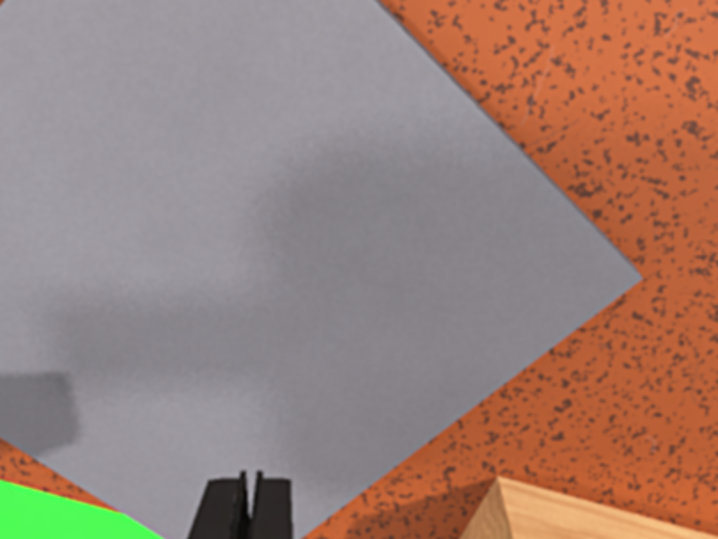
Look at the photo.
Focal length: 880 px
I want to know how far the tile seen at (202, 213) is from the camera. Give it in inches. 4.2 inches
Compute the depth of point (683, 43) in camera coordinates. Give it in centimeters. 10.3 centimeters
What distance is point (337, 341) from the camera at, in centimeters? 11.8 centimeters
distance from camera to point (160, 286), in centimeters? 11.3 centimeters
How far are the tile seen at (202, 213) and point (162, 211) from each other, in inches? 0.2 inches
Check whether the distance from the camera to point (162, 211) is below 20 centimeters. Yes
